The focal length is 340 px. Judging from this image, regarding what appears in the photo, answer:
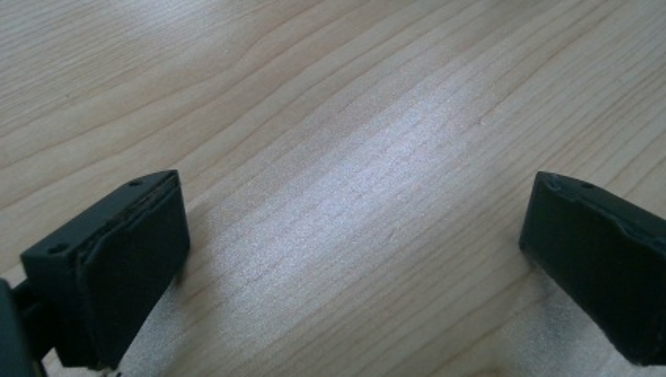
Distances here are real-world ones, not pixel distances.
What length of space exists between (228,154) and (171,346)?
0.055m

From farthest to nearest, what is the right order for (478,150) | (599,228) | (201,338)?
1. (478,150)
2. (201,338)
3. (599,228)

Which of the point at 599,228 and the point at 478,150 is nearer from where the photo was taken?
the point at 599,228

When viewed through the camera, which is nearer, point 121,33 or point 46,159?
point 46,159

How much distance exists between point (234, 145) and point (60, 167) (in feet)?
0.175

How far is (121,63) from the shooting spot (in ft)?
0.393

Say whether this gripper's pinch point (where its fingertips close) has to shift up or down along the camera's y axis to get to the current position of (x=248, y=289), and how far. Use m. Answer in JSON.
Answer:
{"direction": "down", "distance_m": 0.025}

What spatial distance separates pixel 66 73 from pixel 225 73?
55 millimetres

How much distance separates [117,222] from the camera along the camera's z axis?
6.2cm

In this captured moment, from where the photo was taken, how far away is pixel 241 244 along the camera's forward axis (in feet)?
0.316

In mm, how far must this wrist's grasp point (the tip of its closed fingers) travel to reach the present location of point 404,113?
31

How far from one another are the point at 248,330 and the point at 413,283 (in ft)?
0.149

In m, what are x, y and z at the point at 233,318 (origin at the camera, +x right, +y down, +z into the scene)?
(-0.026, 0.034, 0.089)

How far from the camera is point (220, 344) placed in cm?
8.6

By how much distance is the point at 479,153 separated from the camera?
0.358 feet

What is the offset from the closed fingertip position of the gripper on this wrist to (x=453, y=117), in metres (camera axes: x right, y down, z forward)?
(0.030, -0.026, 0.003)

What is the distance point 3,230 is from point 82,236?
0.220 ft

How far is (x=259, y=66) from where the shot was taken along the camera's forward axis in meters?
0.121

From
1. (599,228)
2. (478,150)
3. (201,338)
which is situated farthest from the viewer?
(478,150)

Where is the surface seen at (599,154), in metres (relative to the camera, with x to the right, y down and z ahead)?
(0.086, -0.011, 0.110)

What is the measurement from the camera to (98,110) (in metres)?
0.112

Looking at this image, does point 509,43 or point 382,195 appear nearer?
point 382,195

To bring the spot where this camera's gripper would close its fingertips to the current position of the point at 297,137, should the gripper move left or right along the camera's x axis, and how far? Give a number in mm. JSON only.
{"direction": "left", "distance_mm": 21}

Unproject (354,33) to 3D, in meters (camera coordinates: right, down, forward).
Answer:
(0.008, -0.058, 0.128)

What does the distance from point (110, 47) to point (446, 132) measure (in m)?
0.123

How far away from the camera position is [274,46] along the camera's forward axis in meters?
0.124

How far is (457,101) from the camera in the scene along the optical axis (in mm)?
117
